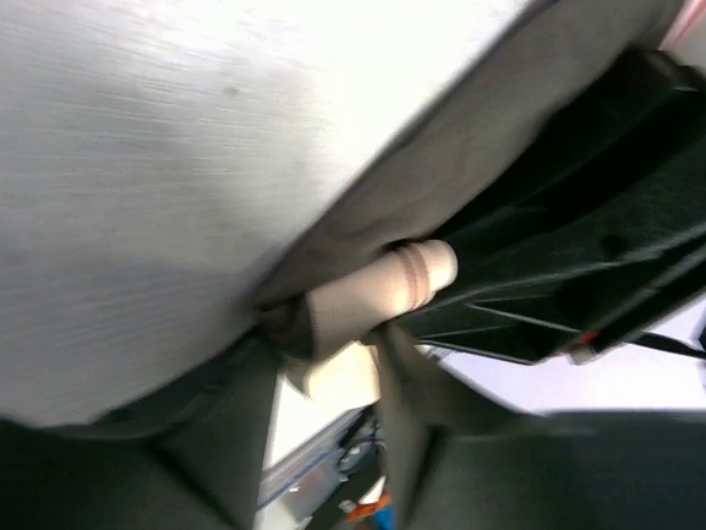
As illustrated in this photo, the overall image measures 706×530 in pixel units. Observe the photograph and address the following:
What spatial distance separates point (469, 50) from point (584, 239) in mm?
64

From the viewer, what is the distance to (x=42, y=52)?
0.171 feet

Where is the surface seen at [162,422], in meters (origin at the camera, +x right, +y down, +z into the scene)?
(-0.027, 0.023, 0.068)

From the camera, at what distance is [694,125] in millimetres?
136

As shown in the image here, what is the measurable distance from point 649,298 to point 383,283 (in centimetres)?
10.2

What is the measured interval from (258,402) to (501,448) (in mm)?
86

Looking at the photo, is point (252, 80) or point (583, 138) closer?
point (252, 80)

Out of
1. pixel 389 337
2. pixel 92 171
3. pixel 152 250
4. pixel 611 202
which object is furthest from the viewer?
pixel 611 202

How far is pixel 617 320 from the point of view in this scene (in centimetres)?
17.5

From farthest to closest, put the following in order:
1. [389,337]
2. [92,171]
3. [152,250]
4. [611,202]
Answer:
[611,202] > [389,337] > [152,250] > [92,171]

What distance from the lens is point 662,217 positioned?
0.440 ft

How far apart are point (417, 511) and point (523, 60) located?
0.124 meters

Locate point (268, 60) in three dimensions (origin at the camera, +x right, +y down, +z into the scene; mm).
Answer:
(-14, -33, 78)

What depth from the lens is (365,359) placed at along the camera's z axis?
160mm

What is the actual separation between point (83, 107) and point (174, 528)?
57mm

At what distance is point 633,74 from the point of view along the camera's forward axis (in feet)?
0.480

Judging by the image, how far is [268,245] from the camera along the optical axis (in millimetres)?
119

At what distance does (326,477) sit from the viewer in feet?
2.249

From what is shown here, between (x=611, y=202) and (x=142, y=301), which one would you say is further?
(x=611, y=202)

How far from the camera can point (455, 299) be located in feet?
0.491

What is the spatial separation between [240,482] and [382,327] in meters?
0.055

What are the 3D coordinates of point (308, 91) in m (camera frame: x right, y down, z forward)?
(-0.008, -0.033, 0.091)

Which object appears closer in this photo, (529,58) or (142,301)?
(142,301)
